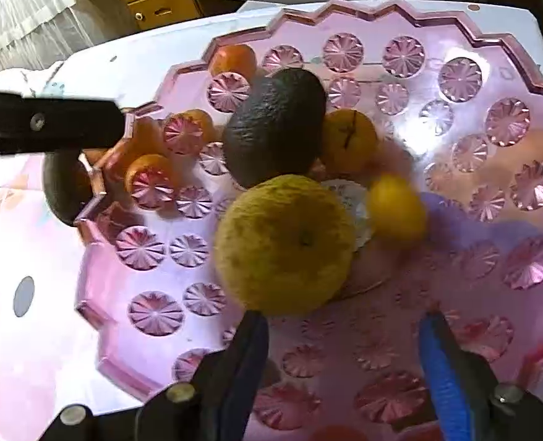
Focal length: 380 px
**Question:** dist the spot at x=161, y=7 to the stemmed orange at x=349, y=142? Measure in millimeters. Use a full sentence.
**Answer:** A string stretched from the spot at x=161, y=7 to the stemmed orange at x=349, y=142 would measure 1431 mm.

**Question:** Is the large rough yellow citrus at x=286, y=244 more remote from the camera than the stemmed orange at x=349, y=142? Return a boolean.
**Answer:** false

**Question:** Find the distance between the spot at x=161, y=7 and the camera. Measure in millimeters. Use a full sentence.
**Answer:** The distance between the lens and the spot at x=161, y=7 is 1290 mm.

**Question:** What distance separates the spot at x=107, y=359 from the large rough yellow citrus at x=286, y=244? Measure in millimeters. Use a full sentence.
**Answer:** The large rough yellow citrus at x=286, y=244 lies at a distance from the spot at x=107, y=359 of about 98 mm.

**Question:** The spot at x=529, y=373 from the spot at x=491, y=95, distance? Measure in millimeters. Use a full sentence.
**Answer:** The distance of the spot at x=529, y=373 from the spot at x=491, y=95 is about 158 mm.

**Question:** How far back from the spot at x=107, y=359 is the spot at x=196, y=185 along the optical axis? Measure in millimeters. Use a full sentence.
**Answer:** How much farther the spot at x=196, y=185 is than the spot at x=107, y=359 from the camera: 94 mm.

